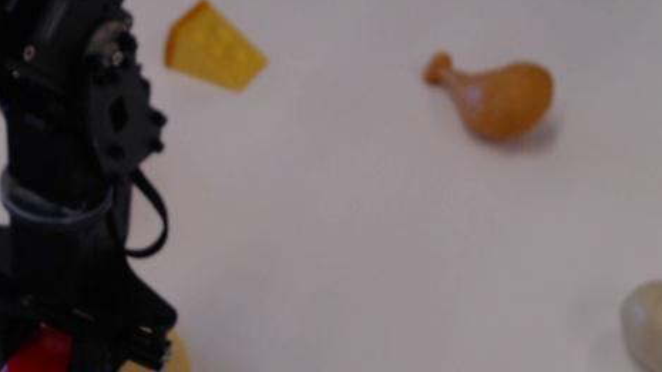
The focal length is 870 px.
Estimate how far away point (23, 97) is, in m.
0.29
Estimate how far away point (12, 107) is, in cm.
28.4
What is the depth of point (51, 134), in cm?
28.0
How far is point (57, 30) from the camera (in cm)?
23.7
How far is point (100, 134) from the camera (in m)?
0.28
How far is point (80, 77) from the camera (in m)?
0.26
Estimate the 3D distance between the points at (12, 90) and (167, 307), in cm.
10.1
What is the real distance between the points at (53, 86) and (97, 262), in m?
0.10
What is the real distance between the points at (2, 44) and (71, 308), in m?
0.14
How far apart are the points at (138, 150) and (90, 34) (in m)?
0.06
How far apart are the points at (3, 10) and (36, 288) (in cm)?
13.6
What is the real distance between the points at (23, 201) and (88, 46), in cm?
7.3
